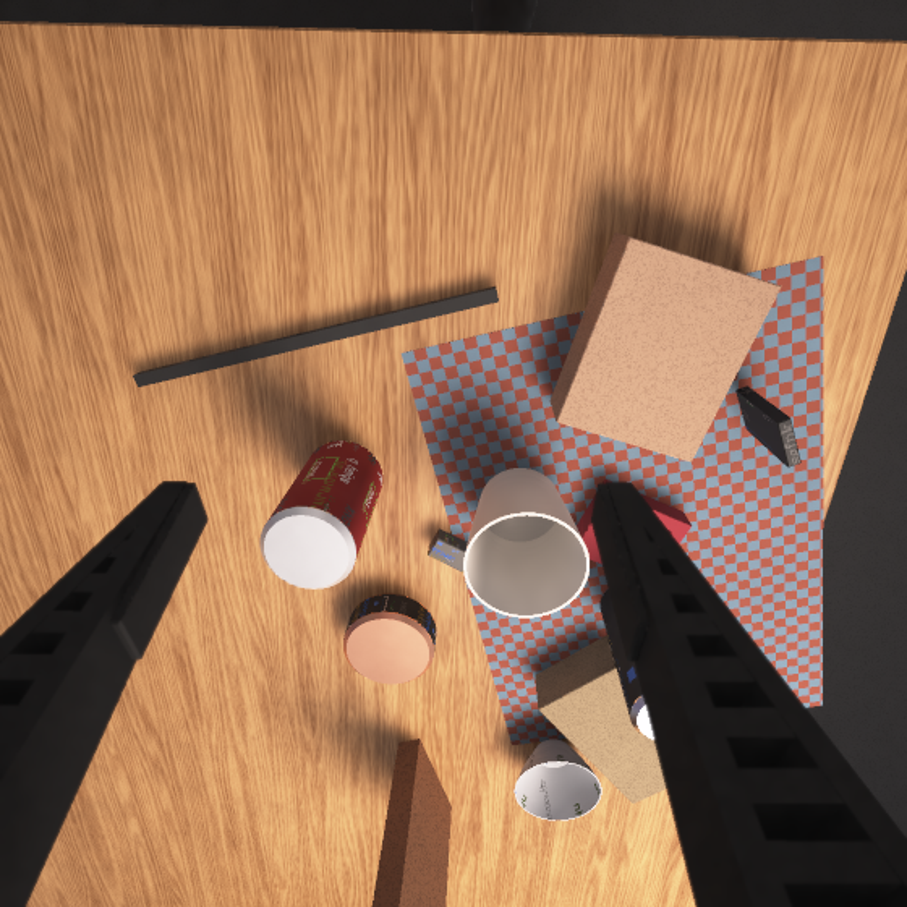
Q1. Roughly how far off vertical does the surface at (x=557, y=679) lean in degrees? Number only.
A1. 0

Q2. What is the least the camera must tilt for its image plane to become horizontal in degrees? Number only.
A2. 24

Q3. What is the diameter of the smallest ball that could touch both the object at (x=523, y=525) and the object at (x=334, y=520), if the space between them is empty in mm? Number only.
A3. 74

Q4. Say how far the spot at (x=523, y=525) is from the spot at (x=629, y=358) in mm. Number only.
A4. 175

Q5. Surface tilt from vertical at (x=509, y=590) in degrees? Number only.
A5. 6

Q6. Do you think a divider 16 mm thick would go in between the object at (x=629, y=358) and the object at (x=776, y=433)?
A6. Yes

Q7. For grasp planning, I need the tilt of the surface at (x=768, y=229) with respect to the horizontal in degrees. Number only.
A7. 0

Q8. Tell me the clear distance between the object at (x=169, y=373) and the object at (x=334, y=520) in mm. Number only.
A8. 81

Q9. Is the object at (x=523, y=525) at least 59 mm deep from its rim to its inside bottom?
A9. Yes

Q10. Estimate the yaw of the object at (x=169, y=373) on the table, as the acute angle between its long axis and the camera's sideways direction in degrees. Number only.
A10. 14

